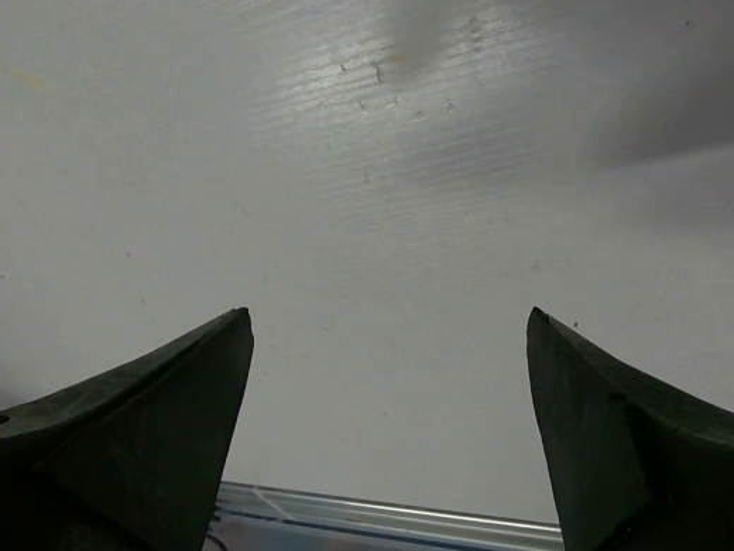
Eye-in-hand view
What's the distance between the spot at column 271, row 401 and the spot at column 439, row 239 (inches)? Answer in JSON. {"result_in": 8.0}
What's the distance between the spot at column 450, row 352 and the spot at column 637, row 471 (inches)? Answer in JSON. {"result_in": 7.2}
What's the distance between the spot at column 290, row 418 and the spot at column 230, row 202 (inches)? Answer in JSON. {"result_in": 7.6}
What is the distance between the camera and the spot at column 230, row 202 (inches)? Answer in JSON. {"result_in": 8.9}
